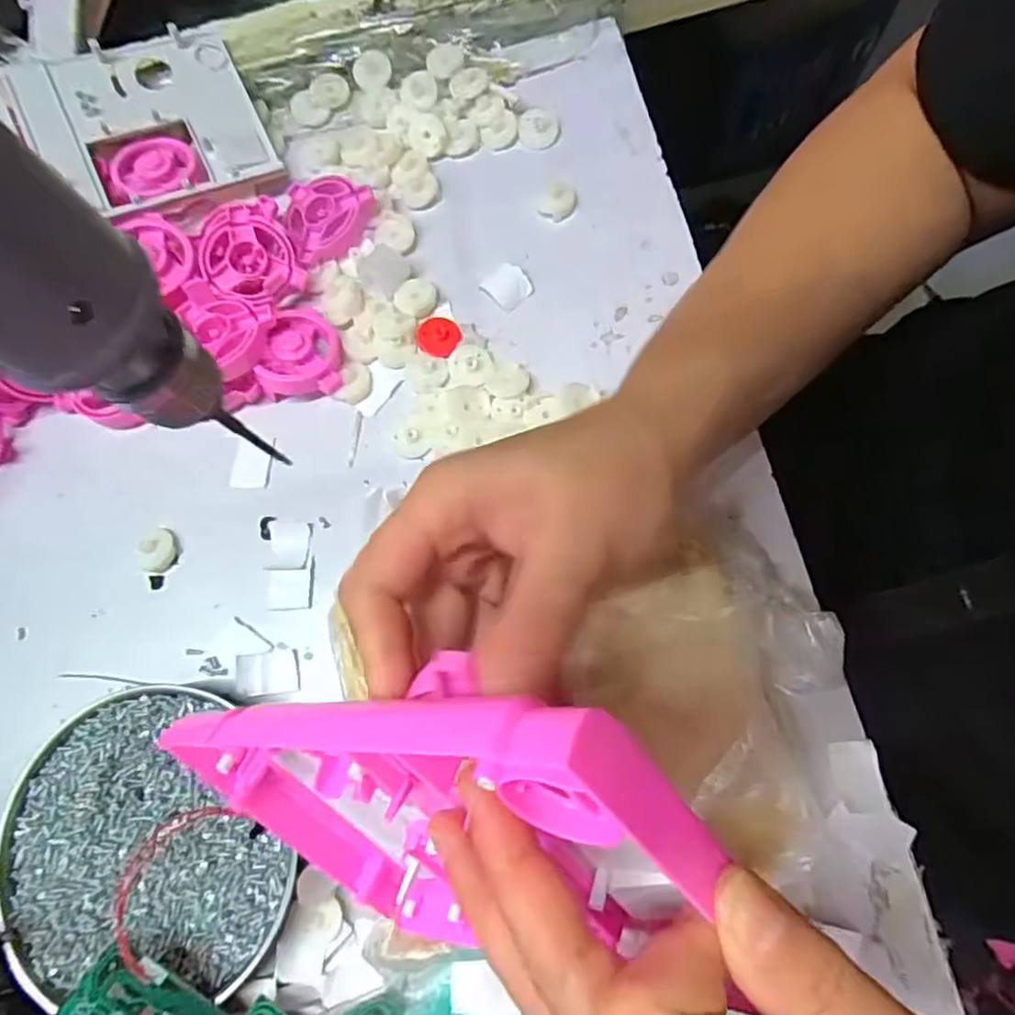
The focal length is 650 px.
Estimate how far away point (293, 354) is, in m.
0.34
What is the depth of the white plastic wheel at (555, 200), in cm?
36.3
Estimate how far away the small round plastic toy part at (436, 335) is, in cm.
35.0
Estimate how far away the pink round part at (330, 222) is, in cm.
36.5
